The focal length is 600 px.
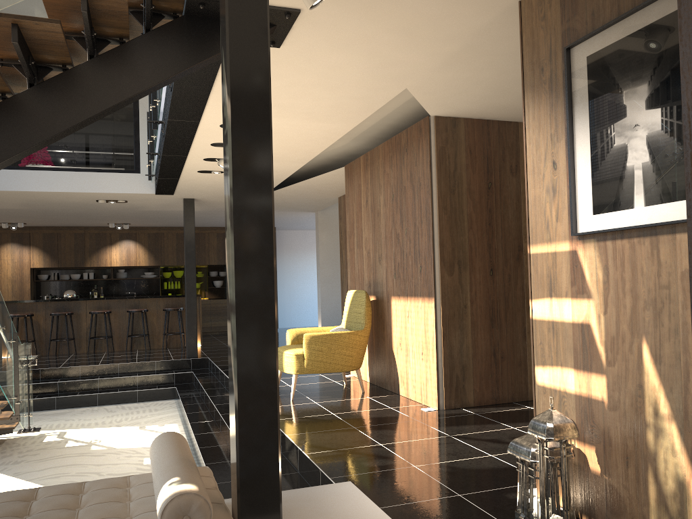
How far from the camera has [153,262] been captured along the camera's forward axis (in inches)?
574

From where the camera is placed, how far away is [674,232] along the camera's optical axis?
2.36m

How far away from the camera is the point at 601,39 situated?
8.77 ft

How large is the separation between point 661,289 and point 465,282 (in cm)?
314

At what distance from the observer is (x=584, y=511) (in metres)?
2.87

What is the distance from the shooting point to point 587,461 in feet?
9.33

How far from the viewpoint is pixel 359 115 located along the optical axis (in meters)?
5.42

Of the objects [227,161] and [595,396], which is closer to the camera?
[227,161]

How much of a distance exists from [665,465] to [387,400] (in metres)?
3.69

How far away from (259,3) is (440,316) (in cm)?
360

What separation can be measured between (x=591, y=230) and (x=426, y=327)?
9.78ft

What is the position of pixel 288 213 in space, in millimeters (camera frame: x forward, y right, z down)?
(12797, -1219, -1149)

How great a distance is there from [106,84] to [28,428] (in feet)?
19.2

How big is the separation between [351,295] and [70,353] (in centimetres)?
705

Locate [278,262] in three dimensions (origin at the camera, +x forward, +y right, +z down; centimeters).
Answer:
(1650, -185, -14)

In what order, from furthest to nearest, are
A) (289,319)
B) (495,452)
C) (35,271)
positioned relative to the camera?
(289,319) > (35,271) > (495,452)

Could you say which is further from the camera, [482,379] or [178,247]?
[178,247]

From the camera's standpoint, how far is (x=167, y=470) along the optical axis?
7.61 feet

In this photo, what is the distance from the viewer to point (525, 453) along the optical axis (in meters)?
2.84

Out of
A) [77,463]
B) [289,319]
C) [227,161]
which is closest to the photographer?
[227,161]

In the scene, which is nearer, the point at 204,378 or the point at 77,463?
the point at 77,463

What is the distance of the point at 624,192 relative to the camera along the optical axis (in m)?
2.57

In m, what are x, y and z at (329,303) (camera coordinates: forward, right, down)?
(12.47, -0.34, 0.75)
